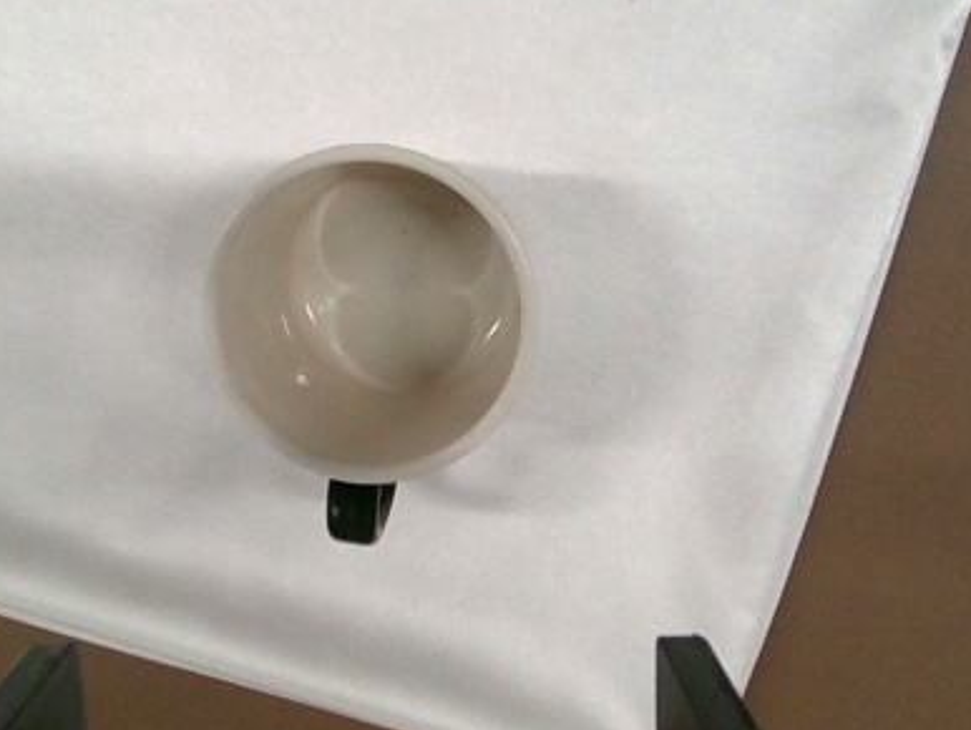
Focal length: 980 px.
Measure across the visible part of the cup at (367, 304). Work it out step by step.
Actual size ≈ 10.1 cm
Edges: (272, 174), (472, 449)
Apparent size = √((472 − 272)² + (449 − 174)²) = 340 px
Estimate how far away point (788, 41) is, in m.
0.329
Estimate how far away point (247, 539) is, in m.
0.368
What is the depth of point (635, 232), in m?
0.342
